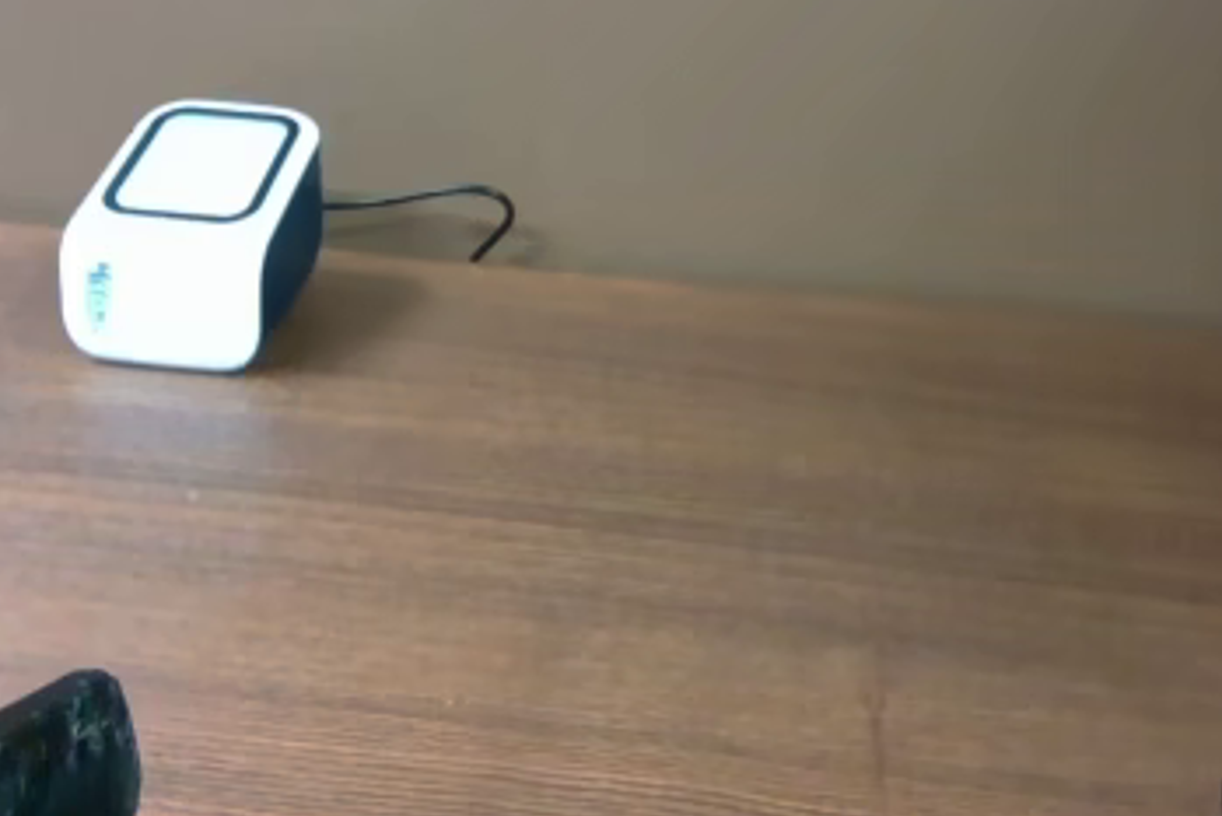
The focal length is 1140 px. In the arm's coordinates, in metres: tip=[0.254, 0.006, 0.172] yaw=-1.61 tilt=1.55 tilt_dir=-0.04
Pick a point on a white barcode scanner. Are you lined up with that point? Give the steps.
White barcode scanner: at (190, 239)
Spot straight below the gripper: below the picture
Offset right in the picture ≈ -0.206 m
Offset up in the picture ≈ 0.379 m
Picture right, in the arm's axes = (cos(yaw), sin(yaw)) = (cos(-1.61), sin(-1.61)) = (-0.039, -0.999)
Picture up, in the arm's axes = (-sin(yaw), cos(yaw)) = (0.999, -0.039)
Move = offset right × picture right + offset up × picture up = -0.206 × (-0.039, -0.999) + 0.379 × (0.999, -0.039) = (0.387, 0.191) m
Goal = tip + move = (0.254, 0.006) + (0.387, 0.191) = (0.641, 0.197) m
Length of the move = √(0.387² + 0.191²) = 0.432 m
Lined up (within 0.02 m)? 0.432 ≥ 0.02, so no
